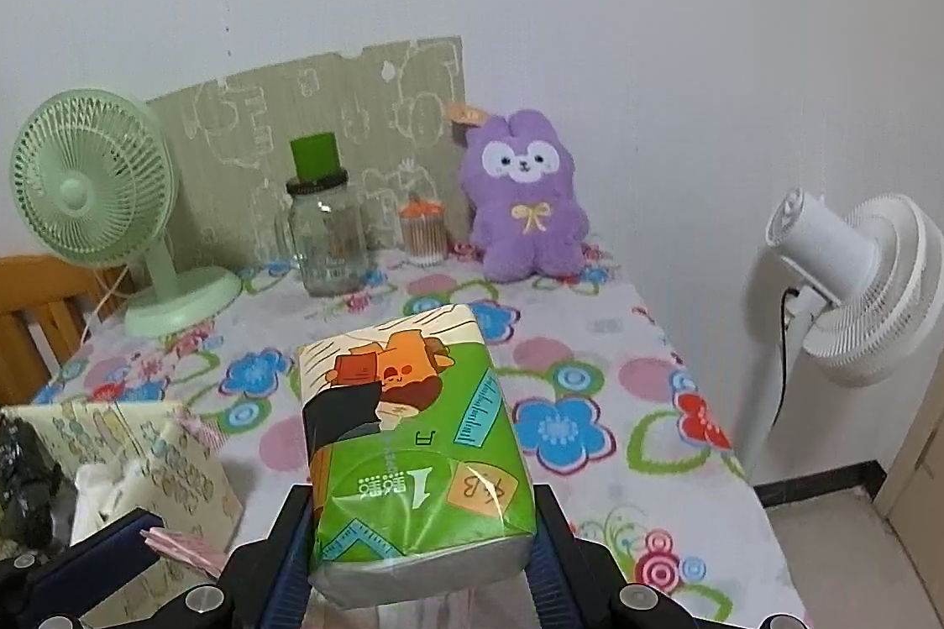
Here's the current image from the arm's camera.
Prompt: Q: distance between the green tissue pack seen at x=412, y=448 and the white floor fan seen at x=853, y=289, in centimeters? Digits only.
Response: 70.0

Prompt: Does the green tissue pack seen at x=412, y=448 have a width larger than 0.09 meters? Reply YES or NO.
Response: NO

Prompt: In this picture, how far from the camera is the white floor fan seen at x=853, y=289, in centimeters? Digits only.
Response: 49.8

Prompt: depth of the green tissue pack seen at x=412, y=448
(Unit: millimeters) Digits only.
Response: 115

